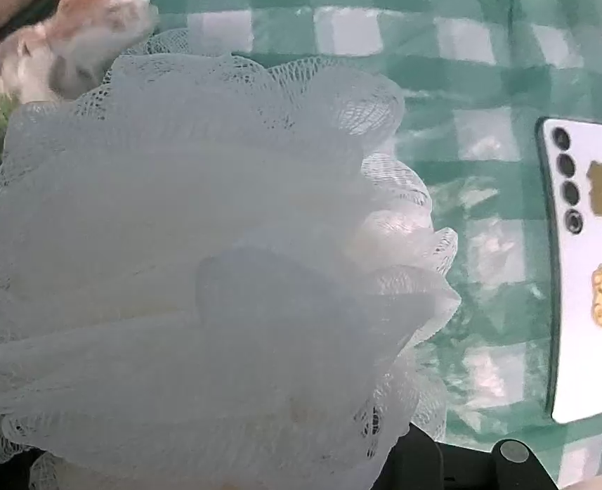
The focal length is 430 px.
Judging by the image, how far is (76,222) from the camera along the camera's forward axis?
70 millimetres

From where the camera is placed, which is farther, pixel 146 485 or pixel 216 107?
pixel 216 107

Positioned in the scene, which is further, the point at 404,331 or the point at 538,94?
the point at 538,94

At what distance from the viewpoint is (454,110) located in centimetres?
20.7

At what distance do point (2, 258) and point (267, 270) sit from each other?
0.051 meters

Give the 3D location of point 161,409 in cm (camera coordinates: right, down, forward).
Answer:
(-2.1, 2.6, 6.2)

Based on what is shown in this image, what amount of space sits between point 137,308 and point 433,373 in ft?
0.518

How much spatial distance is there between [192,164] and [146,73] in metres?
0.031

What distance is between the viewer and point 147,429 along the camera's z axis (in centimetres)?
6.1

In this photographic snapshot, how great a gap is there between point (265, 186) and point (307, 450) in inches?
1.83

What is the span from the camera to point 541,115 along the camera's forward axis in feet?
0.684

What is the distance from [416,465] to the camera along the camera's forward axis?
0.073 m

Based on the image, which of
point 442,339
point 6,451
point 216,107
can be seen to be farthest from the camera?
point 442,339

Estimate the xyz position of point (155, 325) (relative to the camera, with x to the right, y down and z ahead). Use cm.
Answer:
(-2.3, 1.3, 6.5)

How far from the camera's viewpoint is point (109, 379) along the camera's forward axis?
6.1 centimetres

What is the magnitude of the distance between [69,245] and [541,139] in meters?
0.229

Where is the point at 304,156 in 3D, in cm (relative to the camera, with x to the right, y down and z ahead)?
(0.1, -1.7, 8.5)

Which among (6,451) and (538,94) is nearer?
(6,451)

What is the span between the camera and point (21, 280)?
6.8cm

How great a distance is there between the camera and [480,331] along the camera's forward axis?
0.640 feet

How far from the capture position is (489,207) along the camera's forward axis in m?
0.202

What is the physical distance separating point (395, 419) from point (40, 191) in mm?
79

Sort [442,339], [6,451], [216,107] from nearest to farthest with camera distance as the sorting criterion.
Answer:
[6,451] < [216,107] < [442,339]
